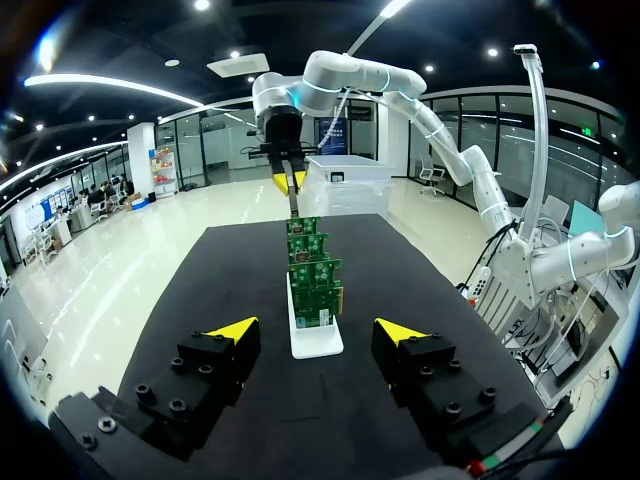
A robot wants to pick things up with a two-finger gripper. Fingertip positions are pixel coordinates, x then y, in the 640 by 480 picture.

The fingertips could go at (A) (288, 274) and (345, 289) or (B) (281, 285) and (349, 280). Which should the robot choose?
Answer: B

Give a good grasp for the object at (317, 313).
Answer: [[284, 284], [346, 279]]

